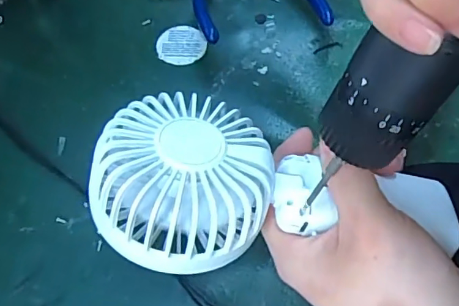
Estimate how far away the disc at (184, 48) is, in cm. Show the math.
Opposite edges: (155, 45), (207, 45)
True span ≈ 3.7 cm
Span in the image = 207 - 155 = 52 px
Focal length ≈ 490 px
Distance from the camera = focal length × true span / span in the image = 490 × 3.7 / 52 = 34.9 cm
